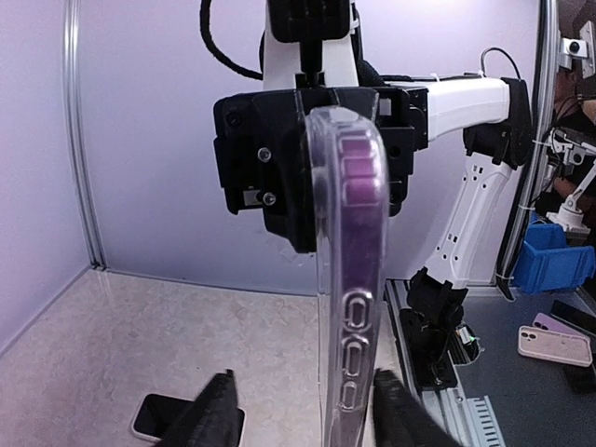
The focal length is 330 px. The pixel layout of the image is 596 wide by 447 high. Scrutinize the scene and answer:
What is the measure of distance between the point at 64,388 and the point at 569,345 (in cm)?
90.3

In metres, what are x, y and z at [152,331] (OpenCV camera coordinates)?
(-0.266, 0.194, 0.535)

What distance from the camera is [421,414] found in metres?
0.07

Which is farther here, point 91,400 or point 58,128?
point 58,128

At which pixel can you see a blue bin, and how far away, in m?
(549,261), 0.588 m

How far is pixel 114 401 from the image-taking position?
0.38 m

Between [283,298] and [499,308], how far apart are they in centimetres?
46.8

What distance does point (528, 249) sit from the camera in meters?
0.61

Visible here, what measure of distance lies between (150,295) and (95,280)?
16.4 centimetres

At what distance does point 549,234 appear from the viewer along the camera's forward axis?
2.326 feet

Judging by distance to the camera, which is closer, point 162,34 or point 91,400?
point 91,400

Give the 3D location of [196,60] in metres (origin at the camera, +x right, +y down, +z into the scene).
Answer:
(-0.202, -0.320, 0.572)

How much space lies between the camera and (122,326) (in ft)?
1.75

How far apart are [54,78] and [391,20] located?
71.5cm

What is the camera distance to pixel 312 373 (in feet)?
1.55

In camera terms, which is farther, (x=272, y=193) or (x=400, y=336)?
(x=400, y=336)

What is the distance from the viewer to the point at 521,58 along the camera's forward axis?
19.66 inches

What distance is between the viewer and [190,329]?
553 millimetres
